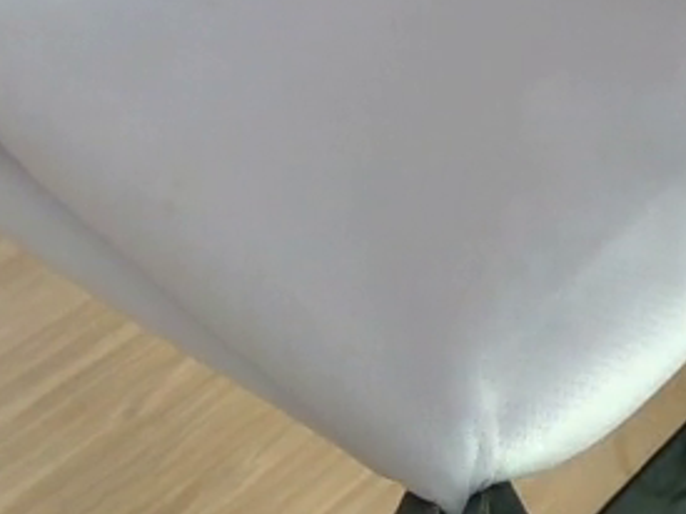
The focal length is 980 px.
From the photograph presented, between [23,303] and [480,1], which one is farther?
[23,303]

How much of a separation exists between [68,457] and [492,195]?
181mm

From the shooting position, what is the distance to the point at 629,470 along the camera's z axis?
50.1cm

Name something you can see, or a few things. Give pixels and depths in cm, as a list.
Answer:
- cloth [360, 88]: 19.3 cm

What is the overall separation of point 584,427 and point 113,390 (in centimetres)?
19.0

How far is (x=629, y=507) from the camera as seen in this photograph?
504 millimetres

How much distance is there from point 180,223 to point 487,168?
5.4 centimetres

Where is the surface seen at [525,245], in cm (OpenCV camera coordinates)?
(3.1, -0.2, 16.4)

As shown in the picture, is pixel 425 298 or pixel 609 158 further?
pixel 609 158

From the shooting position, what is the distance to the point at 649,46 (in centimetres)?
20.3

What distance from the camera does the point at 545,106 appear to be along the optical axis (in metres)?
0.19

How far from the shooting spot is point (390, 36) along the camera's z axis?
8.09 inches

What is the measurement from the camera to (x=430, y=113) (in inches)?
7.43

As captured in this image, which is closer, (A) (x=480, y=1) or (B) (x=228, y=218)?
(B) (x=228, y=218)

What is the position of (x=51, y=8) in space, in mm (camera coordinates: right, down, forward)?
(-54, -46, 200)

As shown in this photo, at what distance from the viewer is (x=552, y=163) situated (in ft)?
0.58

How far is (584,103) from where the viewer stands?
0.19 m

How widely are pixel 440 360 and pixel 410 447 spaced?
0.01 metres
